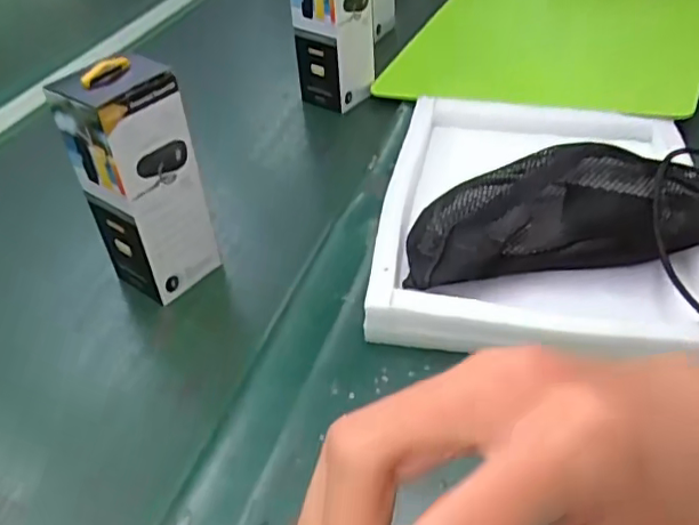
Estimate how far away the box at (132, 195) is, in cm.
58.1
